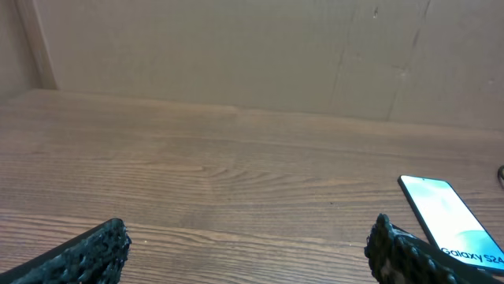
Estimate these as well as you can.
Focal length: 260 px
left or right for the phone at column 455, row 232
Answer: That's right.
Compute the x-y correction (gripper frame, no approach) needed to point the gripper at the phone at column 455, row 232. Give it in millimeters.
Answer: Go 254 mm to the right and 168 mm down.
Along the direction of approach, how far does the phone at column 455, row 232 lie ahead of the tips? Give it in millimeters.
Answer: It's 165 mm.
